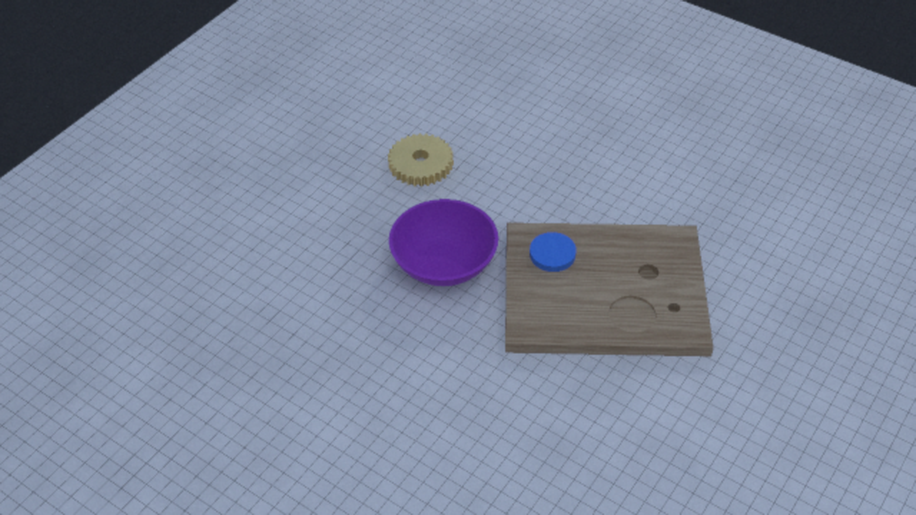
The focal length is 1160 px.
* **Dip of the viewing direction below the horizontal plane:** 49°
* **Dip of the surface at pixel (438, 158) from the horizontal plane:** 0°
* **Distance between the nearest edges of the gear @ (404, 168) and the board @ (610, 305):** 3 inches
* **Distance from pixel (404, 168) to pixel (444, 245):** 4 inches
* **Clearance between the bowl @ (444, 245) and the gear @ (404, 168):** 2 inches
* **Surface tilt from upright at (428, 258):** 90°
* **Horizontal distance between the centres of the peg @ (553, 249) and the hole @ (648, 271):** 3 inches
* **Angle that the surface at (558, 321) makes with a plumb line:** 90°
